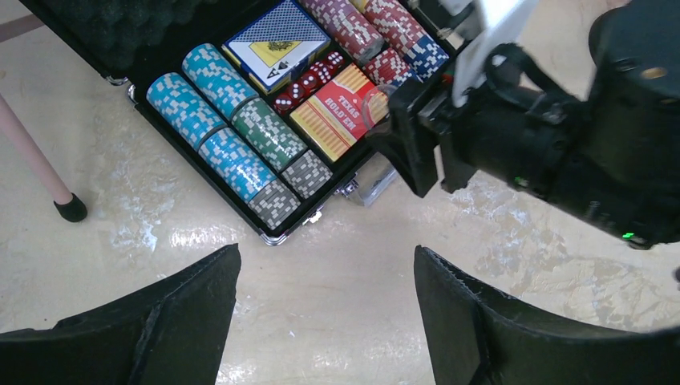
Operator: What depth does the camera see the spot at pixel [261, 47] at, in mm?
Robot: Approx. 349 millimetres
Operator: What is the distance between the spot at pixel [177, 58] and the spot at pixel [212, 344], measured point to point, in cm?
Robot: Approx. 30.2 centimetres
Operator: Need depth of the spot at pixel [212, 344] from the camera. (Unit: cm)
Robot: Approx. 11.4 centimetres
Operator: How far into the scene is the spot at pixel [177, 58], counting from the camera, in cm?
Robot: Approx. 32.7 centimetres
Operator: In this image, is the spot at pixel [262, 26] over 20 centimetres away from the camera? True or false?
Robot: True
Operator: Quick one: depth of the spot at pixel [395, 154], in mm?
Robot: Approx. 283 millimetres
